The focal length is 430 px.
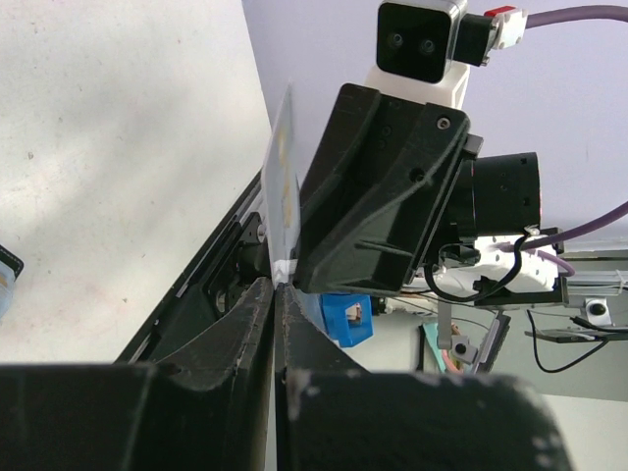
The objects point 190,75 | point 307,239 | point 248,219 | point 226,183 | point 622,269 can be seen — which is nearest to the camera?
point 307,239

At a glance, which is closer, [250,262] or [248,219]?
[250,262]

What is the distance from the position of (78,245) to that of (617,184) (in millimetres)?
817

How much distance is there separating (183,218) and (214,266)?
3.38 inches

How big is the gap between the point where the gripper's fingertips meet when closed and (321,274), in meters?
0.030

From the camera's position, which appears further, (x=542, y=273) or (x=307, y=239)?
(x=542, y=273)

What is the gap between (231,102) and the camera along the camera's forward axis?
2.036 ft

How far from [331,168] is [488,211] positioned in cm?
13.5

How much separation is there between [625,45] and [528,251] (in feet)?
1.271

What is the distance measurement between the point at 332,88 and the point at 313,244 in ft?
1.983

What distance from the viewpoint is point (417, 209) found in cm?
22.3

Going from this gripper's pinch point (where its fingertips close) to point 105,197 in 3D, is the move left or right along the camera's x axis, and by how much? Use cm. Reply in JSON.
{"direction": "left", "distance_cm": 17.6}

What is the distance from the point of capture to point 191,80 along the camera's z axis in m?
0.520

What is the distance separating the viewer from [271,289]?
0.452 ft

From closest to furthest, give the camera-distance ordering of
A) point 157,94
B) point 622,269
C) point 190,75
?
point 157,94, point 190,75, point 622,269

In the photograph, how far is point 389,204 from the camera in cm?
19.7

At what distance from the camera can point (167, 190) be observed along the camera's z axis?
0.467m

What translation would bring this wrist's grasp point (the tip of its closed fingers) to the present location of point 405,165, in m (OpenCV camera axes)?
(0.058, -0.052, 0.058)

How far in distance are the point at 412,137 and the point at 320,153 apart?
46 mm

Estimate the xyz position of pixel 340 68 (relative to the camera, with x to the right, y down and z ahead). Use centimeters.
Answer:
(4.3, -28.3, 72.5)

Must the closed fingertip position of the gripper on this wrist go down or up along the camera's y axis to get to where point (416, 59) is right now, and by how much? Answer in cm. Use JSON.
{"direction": "up", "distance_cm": 11.6}

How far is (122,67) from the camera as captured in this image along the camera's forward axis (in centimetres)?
40.0

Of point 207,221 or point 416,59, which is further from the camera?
point 207,221

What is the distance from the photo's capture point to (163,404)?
39mm

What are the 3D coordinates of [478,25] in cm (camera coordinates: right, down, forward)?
(8.3, -10.7, 22.0)

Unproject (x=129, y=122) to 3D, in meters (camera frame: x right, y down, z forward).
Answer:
(-0.182, -0.112, 0.408)

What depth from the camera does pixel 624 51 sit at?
626 mm
